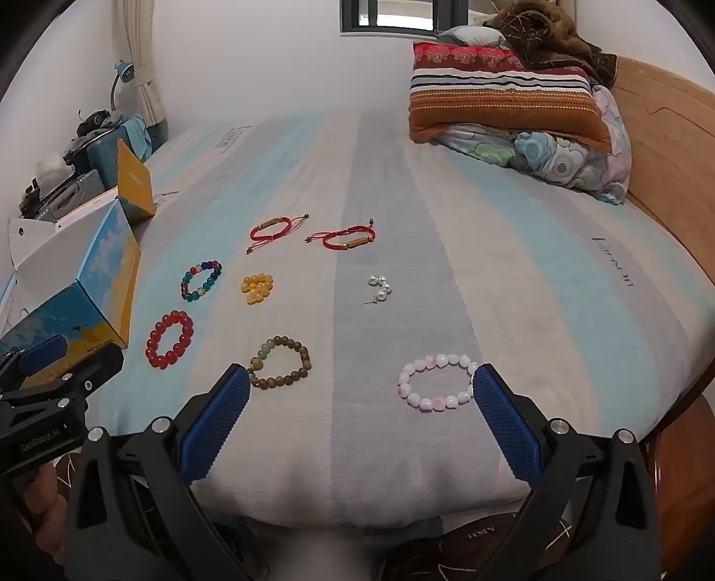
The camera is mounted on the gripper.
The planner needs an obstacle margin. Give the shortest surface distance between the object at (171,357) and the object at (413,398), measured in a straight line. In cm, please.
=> about 23 centimeters
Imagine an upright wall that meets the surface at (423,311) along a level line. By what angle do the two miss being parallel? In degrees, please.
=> about 90°
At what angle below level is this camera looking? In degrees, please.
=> about 45°
